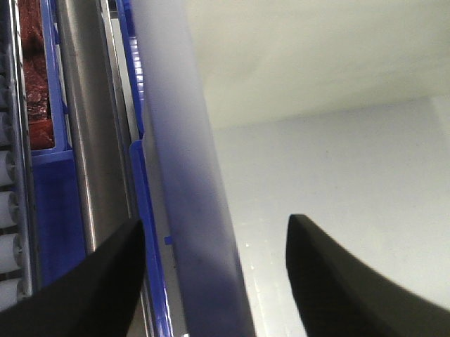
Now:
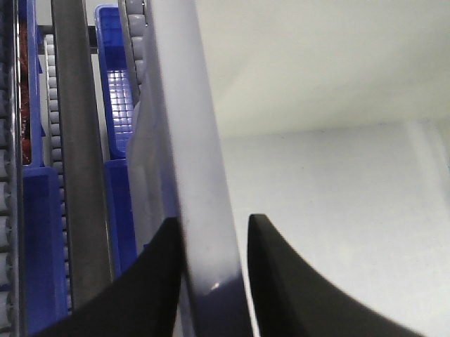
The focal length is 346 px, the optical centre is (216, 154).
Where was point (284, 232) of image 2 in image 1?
[343, 230]
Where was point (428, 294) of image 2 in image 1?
out of view
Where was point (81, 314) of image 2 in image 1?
on the gripper
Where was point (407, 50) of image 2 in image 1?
out of view
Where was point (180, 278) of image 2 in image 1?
on the gripper
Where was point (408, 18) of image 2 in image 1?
out of view
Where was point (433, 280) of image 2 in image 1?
out of view
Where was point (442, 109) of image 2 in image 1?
out of view
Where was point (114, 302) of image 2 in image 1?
on the gripper
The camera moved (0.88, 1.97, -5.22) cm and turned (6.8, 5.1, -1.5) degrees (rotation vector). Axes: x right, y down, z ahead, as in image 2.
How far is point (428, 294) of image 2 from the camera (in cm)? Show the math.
Match in image 1: out of view, so can't triangulate
Depth: about 33.0 cm
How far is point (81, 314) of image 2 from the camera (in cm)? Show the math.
Match in image 1: it moves with the camera, so can't triangulate
Depth: about 6.5 cm
